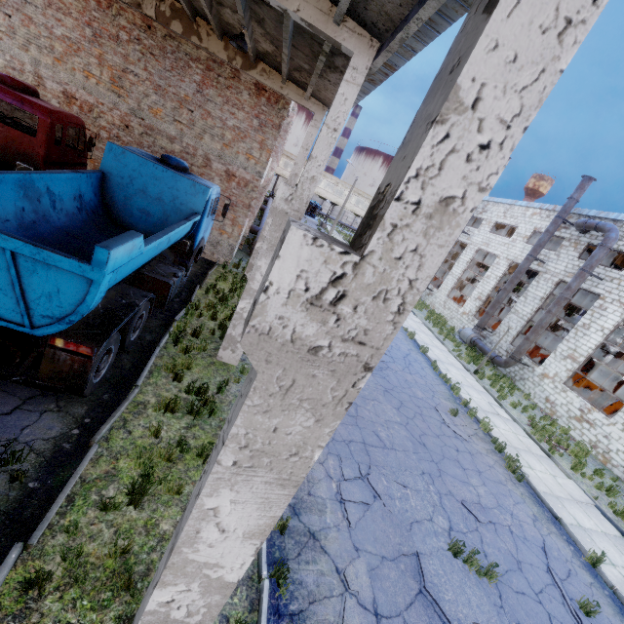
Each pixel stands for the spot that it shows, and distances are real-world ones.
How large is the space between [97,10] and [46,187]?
376 inches

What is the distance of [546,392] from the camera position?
1825 cm

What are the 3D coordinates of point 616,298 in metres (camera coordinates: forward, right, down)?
(16.70, 16.31, -0.70)

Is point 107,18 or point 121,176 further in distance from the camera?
point 107,18

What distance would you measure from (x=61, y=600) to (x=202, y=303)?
829 centimetres

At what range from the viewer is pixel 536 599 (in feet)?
20.8

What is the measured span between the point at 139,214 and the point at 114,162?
145cm

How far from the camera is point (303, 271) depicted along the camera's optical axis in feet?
4.95

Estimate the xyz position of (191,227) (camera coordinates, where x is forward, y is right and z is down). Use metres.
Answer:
(9.28, -3.58, -2.51)

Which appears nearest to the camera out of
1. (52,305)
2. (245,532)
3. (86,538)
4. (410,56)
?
(245,532)

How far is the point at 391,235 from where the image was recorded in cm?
148

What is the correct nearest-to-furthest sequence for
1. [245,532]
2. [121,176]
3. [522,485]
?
1. [245,532]
2. [121,176]
3. [522,485]

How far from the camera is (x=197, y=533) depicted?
7.32 feet

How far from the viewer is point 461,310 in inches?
1071

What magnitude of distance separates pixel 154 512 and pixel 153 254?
483cm

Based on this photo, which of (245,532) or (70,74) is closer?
(245,532)

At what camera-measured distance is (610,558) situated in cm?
862

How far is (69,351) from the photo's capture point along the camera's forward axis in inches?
194

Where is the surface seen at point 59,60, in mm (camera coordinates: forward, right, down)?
(11555, -9334, -9298)

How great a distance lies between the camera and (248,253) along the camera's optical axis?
18953 millimetres

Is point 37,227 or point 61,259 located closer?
point 61,259

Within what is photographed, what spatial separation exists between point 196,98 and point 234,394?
11.9 m

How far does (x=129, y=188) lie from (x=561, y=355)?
2268 centimetres
